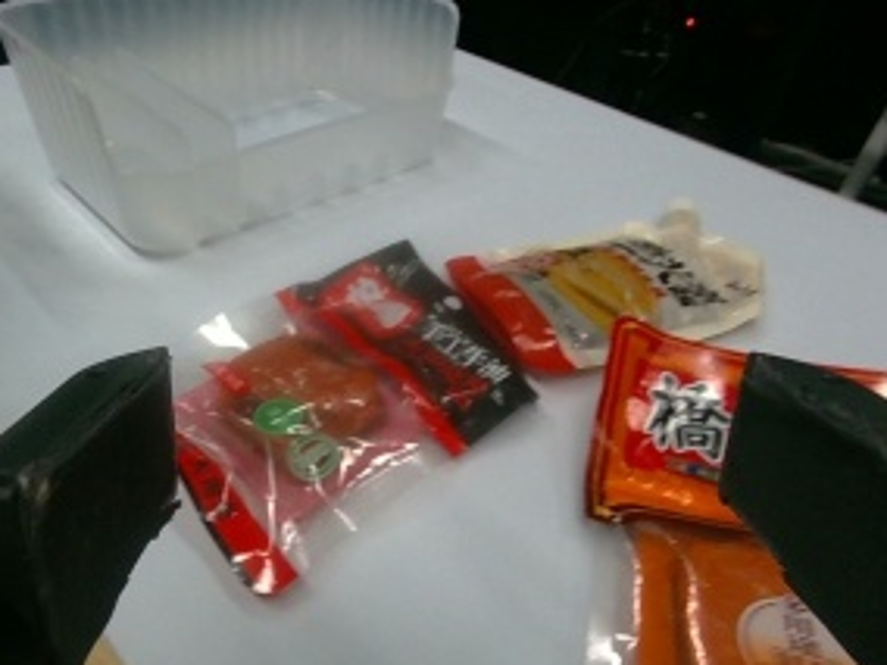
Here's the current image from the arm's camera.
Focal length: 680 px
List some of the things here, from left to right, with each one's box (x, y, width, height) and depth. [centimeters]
1. clear red snack packet: [175, 318, 250, 278], 23.6 cm
2. clear red snack packet: [278, 240, 259, 216], 30.6 cm
3. yellow red snack pouch: [447, 206, 315, 166], 30.8 cm

